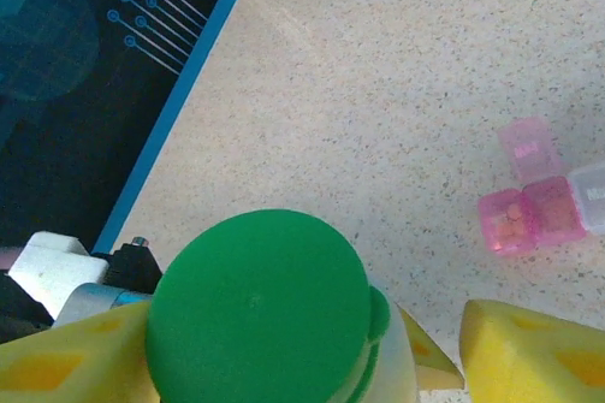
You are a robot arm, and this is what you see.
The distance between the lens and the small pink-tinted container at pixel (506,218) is 30.0 cm.
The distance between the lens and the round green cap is 7.5 cm.
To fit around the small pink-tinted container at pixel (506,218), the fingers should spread 3.3 cm.
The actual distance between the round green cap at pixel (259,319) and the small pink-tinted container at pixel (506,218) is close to 26.2 cm.
